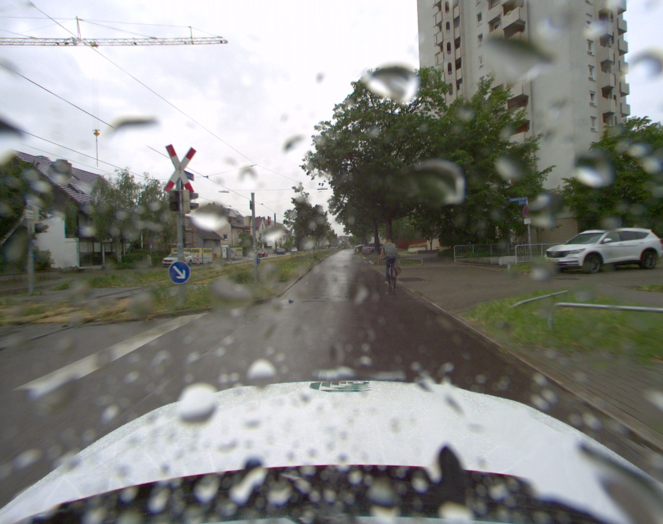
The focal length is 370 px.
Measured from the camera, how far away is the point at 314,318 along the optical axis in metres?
7.65

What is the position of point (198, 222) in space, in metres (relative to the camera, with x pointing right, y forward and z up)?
(-3.55, 9.76, 1.06)

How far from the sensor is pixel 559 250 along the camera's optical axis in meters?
14.9

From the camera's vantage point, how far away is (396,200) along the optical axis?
24.7 metres

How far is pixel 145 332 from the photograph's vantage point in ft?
30.2

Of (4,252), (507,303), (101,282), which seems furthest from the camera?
(4,252)

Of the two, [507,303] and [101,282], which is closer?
[507,303]

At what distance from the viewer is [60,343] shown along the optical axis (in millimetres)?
6152

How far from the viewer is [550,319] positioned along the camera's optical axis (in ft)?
18.4

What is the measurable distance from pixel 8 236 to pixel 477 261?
3087 cm

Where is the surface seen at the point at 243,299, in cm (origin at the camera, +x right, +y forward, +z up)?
(-230, 971, -95)

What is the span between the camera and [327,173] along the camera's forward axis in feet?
85.9

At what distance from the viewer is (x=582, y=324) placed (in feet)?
18.2

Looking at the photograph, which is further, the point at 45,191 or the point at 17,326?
the point at 45,191

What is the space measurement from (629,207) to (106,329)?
4262 cm

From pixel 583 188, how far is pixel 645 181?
14.4 ft

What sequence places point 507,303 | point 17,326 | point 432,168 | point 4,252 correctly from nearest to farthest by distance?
point 507,303
point 17,326
point 432,168
point 4,252

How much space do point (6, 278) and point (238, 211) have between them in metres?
21.1

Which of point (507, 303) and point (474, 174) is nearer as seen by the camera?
point (507, 303)

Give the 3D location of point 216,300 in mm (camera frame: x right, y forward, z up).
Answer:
(-3017, 9755, -979)

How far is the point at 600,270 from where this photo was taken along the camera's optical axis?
14.2 m

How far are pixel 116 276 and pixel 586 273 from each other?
22.0 meters

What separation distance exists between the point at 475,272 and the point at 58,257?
123 feet
